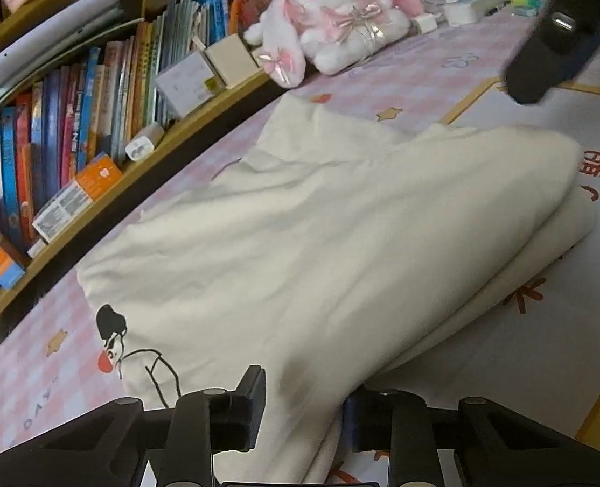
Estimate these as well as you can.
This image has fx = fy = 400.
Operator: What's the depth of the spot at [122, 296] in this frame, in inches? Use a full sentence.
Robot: The distance from the camera to the spot at [122, 296] is 11.1 in.
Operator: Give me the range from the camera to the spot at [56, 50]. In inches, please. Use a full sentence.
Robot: From the viewpoint of this photo, the spot at [56, 50] is 16.5 in away.
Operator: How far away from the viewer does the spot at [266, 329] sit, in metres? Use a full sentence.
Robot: In this image, the depth of the spot at [266, 329] is roughly 0.204 m.
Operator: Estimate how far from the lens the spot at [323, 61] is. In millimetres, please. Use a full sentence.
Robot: The spot at [323, 61] lies at roughly 493 mm from the camera.
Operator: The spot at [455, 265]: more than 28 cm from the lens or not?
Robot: No
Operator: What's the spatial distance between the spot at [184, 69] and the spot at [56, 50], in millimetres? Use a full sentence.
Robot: Between the spot at [184, 69] and the spot at [56, 50], the distance is 194 mm.
